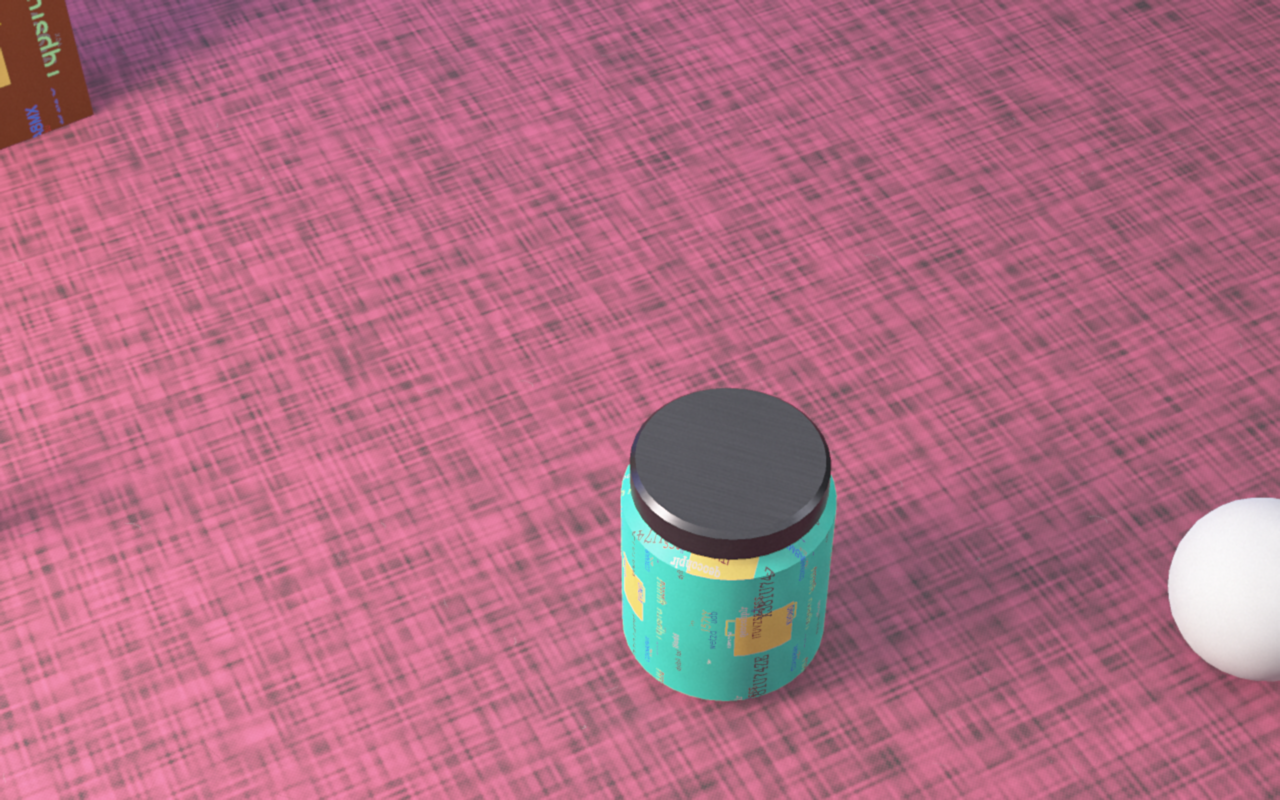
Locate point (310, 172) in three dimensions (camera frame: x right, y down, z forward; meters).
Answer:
(-0.154, -0.107, 0.954)

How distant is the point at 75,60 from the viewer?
95.7 cm

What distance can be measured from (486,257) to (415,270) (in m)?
0.032

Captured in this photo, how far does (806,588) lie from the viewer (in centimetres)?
71.2

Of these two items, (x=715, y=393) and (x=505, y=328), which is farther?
(x=505, y=328)

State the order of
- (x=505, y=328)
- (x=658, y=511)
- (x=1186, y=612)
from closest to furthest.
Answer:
1. (x=658, y=511)
2. (x=1186, y=612)
3. (x=505, y=328)

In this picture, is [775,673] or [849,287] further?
[849,287]

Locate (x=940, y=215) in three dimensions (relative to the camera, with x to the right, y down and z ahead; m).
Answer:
(0.138, -0.085, 0.933)

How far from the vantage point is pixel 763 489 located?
692 mm

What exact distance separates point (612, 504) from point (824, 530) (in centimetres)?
13.4

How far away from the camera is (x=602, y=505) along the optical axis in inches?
32.06

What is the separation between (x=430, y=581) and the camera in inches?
31.03

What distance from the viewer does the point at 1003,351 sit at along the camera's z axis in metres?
0.873

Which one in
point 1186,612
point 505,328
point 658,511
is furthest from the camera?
point 505,328

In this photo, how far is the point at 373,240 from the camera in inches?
36.28

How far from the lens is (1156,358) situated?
2.854 feet

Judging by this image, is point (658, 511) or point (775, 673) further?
point (775, 673)

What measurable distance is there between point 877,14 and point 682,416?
395mm

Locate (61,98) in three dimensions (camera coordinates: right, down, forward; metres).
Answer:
(-0.275, -0.143, 0.966)

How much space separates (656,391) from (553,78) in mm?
218

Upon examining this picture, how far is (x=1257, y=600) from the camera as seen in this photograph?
2.335ft

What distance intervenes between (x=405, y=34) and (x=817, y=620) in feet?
1.415

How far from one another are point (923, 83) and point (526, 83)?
195 millimetres
